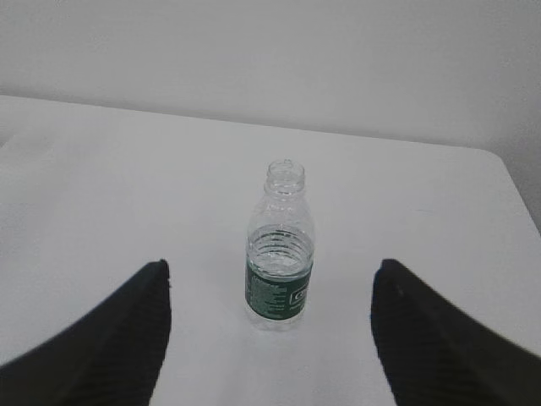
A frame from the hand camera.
distance camera the bottle
(Unit: inches) Tell me briefly.
About 14.1 in.
Quick check: width of the bottle (inches)? Tell me briefly.
Somewhere near 2.3 in.
